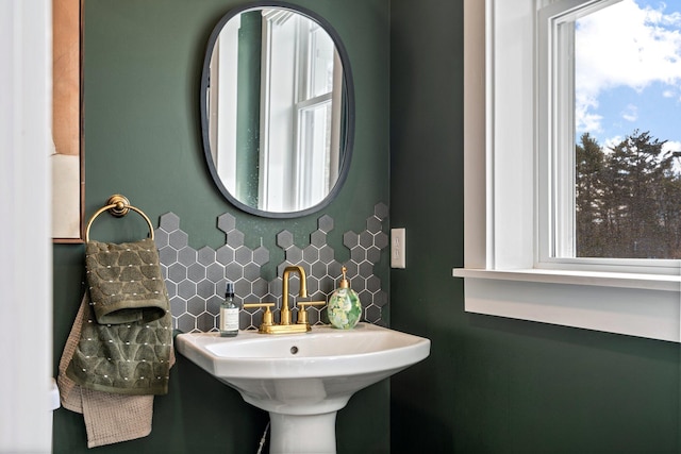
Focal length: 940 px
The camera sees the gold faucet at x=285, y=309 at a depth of 254.0 cm.
